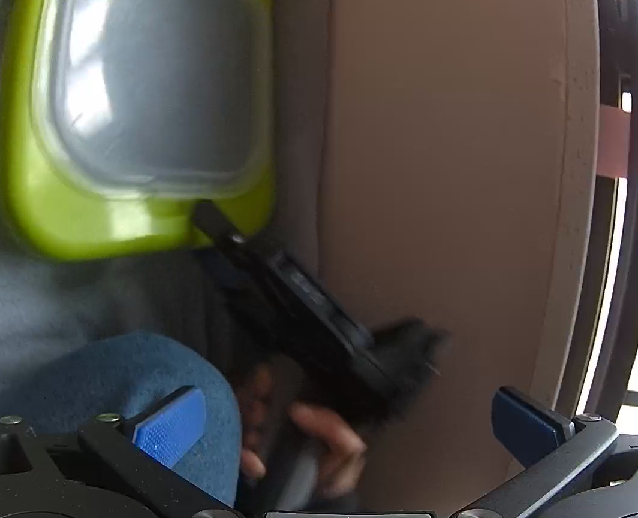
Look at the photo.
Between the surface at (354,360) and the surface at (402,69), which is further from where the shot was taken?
The surface at (402,69).
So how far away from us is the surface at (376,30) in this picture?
38.7 centimetres.
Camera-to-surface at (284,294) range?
27.7 centimetres.
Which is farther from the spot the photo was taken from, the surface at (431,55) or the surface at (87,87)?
The surface at (431,55).
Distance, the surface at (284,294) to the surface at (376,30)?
27.4 centimetres.
